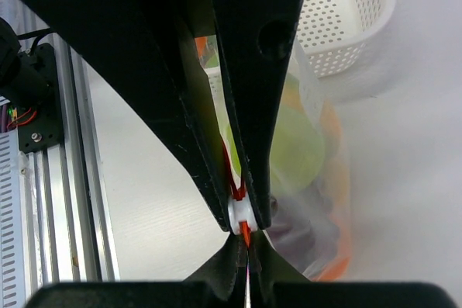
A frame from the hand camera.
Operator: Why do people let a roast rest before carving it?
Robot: Resting lets the juices settle back into the meat, so less runs out when it is cut.
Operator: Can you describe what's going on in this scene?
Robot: A black robot gripper reaches down over a white surface, with its finger tips closed around something white and red. Behind it is what looks like a clear plastic bag with green, orange and dark purplish contents, near a perforated basket. Metal rails and some black hardware with wires run along the left side.
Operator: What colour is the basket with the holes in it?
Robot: The basket is white.
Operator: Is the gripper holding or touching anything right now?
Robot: Something white and red, apparently part of a plastic bag
